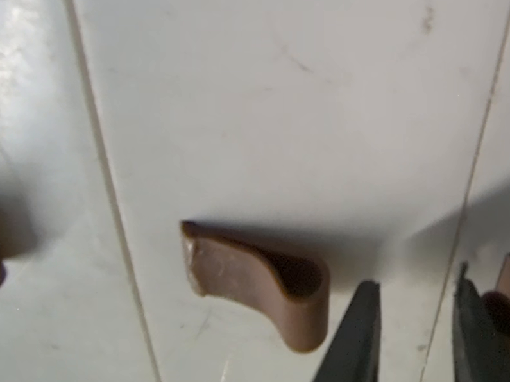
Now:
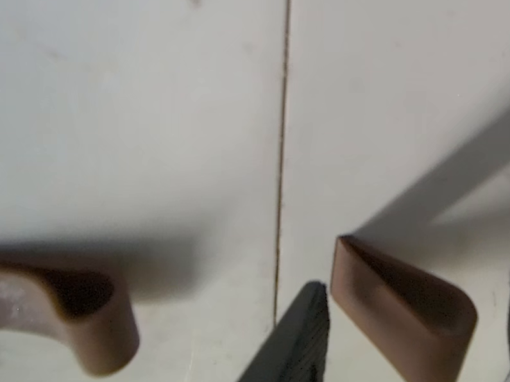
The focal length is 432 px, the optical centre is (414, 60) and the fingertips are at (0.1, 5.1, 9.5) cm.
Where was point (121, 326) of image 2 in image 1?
[322, 310]
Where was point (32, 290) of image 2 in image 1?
[255, 267]
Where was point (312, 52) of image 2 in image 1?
out of view
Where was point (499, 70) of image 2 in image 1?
out of view
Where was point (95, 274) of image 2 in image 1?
[305, 260]
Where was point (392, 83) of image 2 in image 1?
out of view
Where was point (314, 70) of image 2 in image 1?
out of view
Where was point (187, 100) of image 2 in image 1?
[401, 115]
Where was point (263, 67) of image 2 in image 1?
[474, 89]
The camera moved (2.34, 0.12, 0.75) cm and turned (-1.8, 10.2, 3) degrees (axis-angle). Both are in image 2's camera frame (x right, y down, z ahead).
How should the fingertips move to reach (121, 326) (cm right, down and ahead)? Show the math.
Same point in image 1: (322, 310)
Lens distortion: small
Without the rotation = (322, 310) rotated by (1.8, -10.2, -3) degrees = (254, 311)
Parallax in x = 254 - 121 = 133 px
Pixels from centre = 254 - 414 = -160 px
Depth = (focal length * move right - pixels from centre * move ahead) / parallax = (432 * 2.34 - (-160) * 0.75) / 133 = (1010.88 - (-120)) / 133 = 1130.88 / 133 = 8.5 cm
Right of the camera ~ -5.8 cm
Down from the camera ~ 4.9 cm
Offset = (right, down, depth) - fingertips = (-5.8, 4.9, 8.5) - (0.1, 5.1, 9.5) = (-5.9, -0.2, -1.0) cm
Is that point where the fingertips would close? no
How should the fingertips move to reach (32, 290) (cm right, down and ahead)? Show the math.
Same point in image 1: (255, 267)
Lens distortion: small
Without the rotation = (255, 267) rotated by (1.8, -10.2, -3) degrees = (176, 278)
Parallax in x = 176 - 32 = 144 px
Pixels from centre = 176 - 414 = -238 px
Depth = (focal length * move right - pixels from centre * move ahead) / parallax = (432 * 2.34 - (-238) * 0.75) / 144 = (1010.88 - (-178.5)) / 144 = 1189.38 / 144 = 8.3 cm
Right of the camera ~ -7.3 cm
Down from the camera ~ 4.1 cm
Offset = (right, down, depth) - fingertips = (-7.3, 4.1, 8.3) - (0.1, 5.1, 9.5) = (-7.4, -1.0, -1.2) cm
Is that point where the fingertips would close? no
